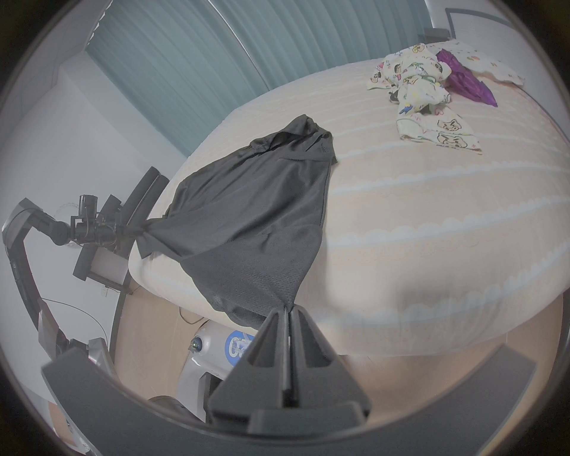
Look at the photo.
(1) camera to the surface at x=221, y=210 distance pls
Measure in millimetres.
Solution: Maybe 254 mm.
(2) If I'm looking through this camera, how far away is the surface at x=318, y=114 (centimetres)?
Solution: 34.5 cm.
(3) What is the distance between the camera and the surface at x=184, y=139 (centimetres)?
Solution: 177.4 cm, roughly.
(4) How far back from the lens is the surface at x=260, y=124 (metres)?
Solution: Close to 0.496 m.
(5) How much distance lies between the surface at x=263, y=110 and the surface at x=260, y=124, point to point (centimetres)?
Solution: My estimate is 20.7 cm.
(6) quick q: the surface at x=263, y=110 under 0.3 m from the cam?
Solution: no
